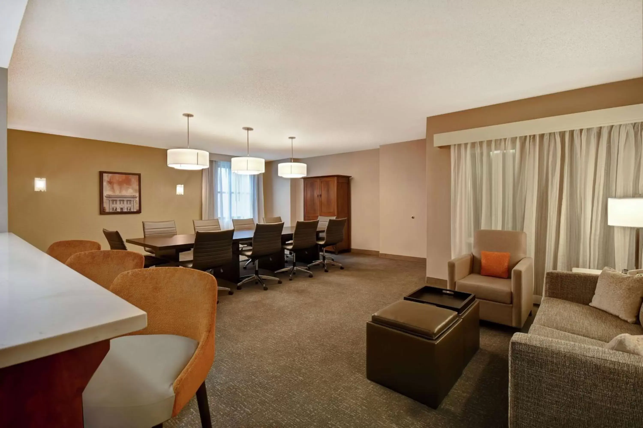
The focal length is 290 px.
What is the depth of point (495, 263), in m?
3.119
